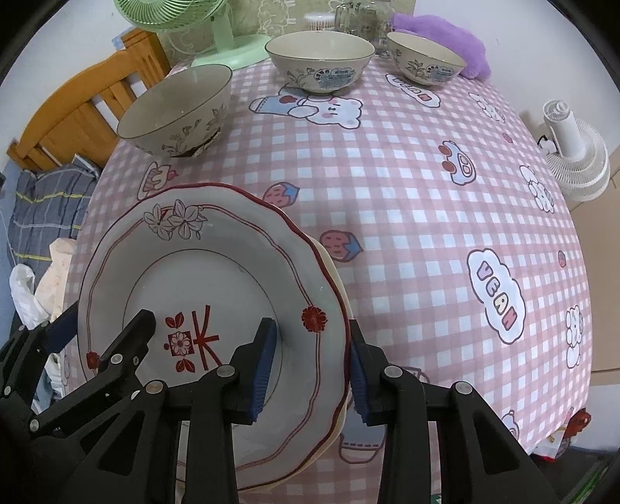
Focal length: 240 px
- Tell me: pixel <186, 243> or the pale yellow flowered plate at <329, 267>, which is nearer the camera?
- Closer: the pale yellow flowered plate at <329, 267>
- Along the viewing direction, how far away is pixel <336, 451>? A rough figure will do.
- Approximately 0.13 metres.
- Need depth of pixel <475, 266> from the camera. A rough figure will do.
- Pixel <475, 266> sits about 0.17 metres away.
